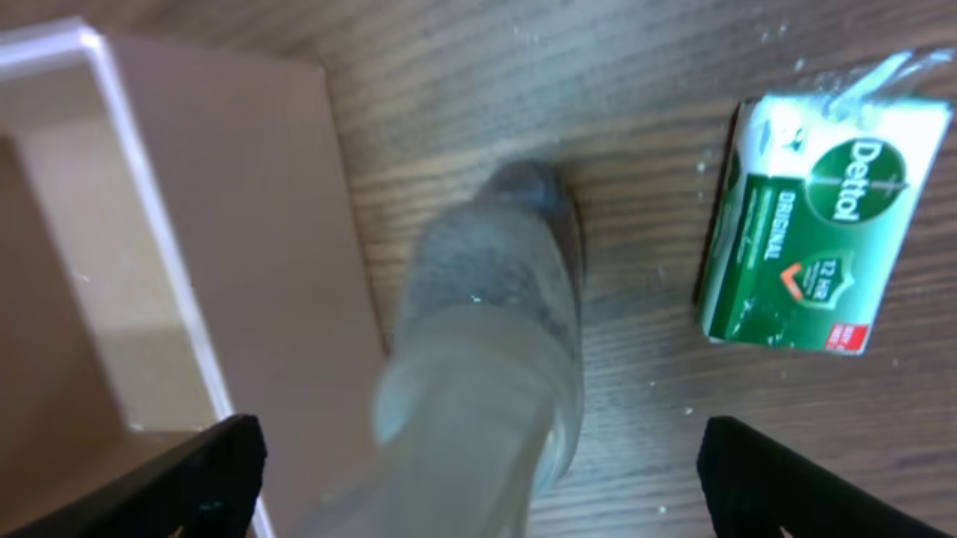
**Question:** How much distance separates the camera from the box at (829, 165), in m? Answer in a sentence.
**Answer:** The box at (829, 165) is at a depth of 0.156 metres.

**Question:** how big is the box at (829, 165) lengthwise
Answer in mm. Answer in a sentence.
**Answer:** Physically, the box at (829, 165) is about 84 millimetres in length.

